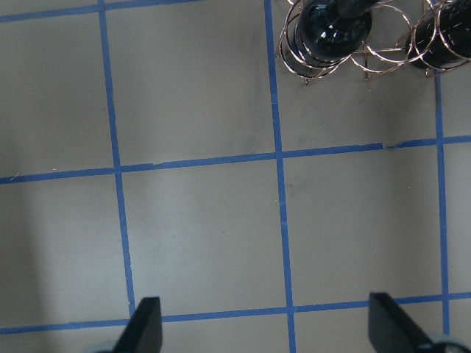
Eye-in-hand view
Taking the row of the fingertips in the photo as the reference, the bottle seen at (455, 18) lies above it.
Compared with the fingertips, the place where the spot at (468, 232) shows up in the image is higher.
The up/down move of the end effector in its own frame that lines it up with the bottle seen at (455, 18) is 210 mm up.
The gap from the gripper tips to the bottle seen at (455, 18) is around 379 mm.
